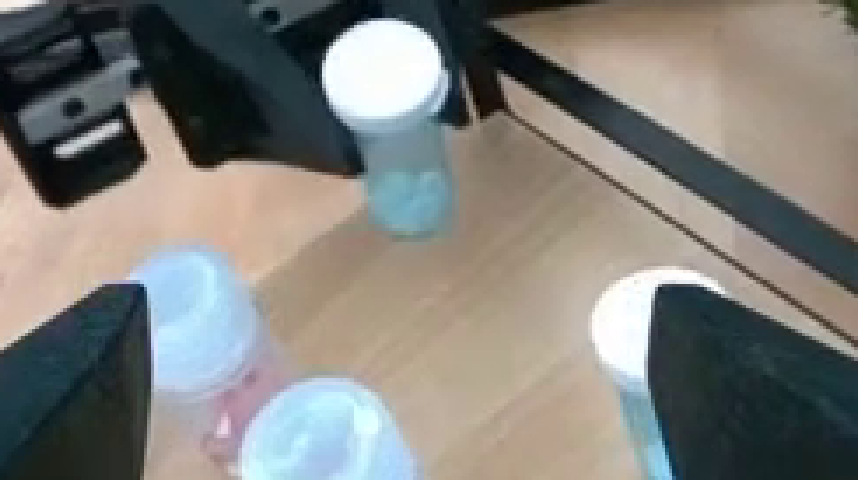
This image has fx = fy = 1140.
the white cap span across: 1.0 inches
